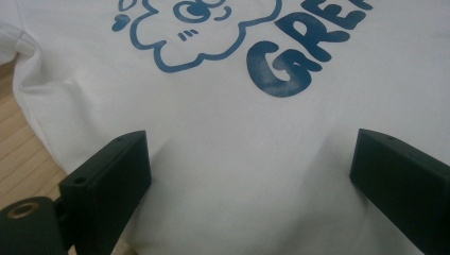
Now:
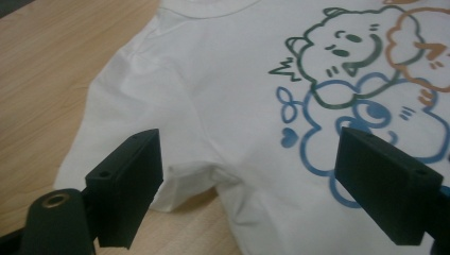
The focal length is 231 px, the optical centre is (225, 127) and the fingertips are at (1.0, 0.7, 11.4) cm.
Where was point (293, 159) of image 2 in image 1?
[121, 39]
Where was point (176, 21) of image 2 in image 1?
out of view
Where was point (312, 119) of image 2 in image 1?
[150, 5]
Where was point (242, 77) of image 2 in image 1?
out of view
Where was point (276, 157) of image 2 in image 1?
[102, 40]
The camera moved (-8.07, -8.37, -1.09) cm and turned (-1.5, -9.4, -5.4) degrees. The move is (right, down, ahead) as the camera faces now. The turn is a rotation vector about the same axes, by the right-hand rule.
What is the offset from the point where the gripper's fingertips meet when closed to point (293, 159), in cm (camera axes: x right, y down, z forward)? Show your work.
Match in image 1: (121, 39)
Lens distortion: small
Without the rotation = (121, 39) rotated by (1.5, 9.4, 5.4) degrees = (171, 30)
Parallax in y = 30 - 159 = -129 px
Pixels from centre = 30 - 127 = -97 px
Depth = (focal length * move down - pixels from centre * move ahead) / parallax = (231 * (-8.37) - (-97) * (-1.09)) / (-129) = (-1933.47 - 105.73) / (-129) = -2039.2 / (-129) = 15.8 cm
Right of the camera = (x - centre x) * depth / focal length = (293 - 225) * 15.8 / 231 = 4.7 cm
Down from the camera = (y - centre y) * depth / focal length = (159 - 127) * 15.8 / 231 = 2.2 cm
Offset = (right, down, depth) - fingertips = (4.7, 2.2, 15.8) - (1.0, 0.7, 11.4) = (3.7, 1.5, 4.4) cm
Would closing now pinch that exact spot? no
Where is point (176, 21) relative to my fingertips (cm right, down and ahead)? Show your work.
Match in image 1: out of view, so can't triangulate
Depth ≈ 23.6 cm
Right of the camera = (x - centre x) * depth / focal length = (176 - 225) * 23.6 / 231 = -5.0 cm
Down from the camera = (y - centre y) * depth / focal length = (21 - 127) * 23.6 / 231 = -10.8 cm
Offset = (right, down, depth) - fingertips = (-5.0, -10.8, 23.6) - (1.0, 0.7, 11.4) = (-6.0, -11.5, 12.2) cm
Would closing now pinch that exact spot? no
